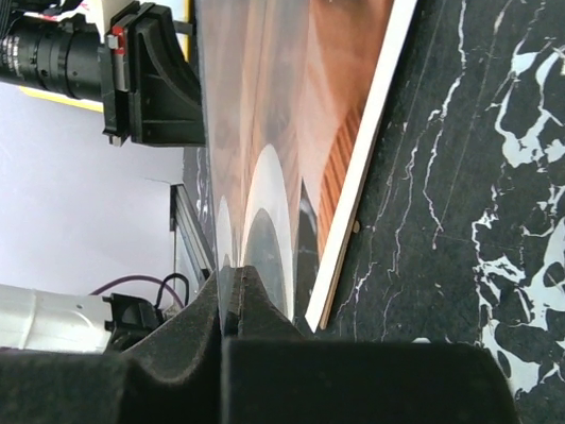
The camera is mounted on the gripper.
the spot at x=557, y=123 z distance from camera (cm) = 15.5
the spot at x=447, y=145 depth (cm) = 20.0
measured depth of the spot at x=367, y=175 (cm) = 25.7
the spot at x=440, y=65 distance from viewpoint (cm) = 20.2
